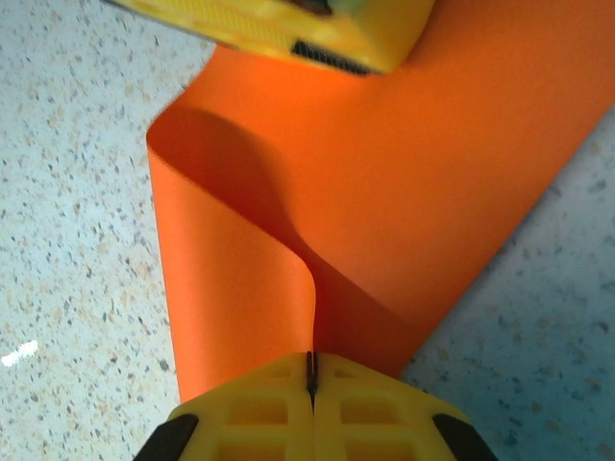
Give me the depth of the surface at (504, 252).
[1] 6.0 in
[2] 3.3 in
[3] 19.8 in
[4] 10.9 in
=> 2
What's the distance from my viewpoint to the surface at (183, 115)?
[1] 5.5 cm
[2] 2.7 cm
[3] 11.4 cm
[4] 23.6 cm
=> 3
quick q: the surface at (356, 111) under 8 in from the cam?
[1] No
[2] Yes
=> 2
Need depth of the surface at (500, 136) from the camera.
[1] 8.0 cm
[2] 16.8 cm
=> 1
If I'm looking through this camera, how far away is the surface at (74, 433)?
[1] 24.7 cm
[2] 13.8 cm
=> 2
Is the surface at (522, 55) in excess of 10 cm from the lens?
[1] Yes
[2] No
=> 2
